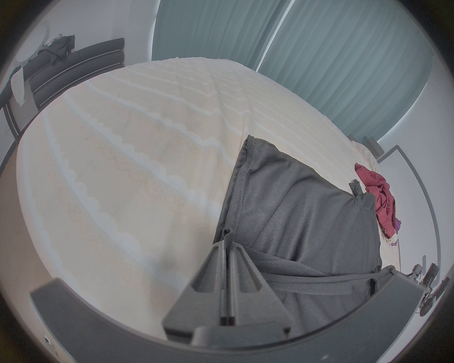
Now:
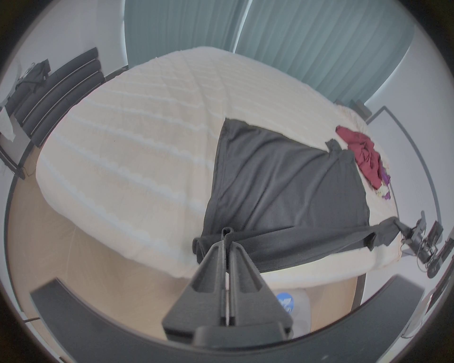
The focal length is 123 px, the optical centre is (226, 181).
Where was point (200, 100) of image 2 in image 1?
[216, 107]
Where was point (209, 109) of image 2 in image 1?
[225, 120]
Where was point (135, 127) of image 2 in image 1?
[119, 125]
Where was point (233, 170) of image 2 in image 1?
[251, 225]
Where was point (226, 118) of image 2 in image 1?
[249, 136]
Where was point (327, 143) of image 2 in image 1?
[350, 185]
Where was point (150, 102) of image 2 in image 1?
[151, 97]
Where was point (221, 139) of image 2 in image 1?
[238, 167]
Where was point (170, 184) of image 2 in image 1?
[140, 234]
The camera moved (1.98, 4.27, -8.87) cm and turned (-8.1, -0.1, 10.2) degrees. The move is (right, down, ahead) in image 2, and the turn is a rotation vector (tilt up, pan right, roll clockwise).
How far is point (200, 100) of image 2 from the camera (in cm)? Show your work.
In image 1: (216, 107)
Lens distortion: too large to triangulate
Depth ≈ 29.6 cm
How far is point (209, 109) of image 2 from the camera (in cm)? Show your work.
In image 1: (225, 120)
Lens distortion: too large to triangulate
Depth ≈ 29.1 cm
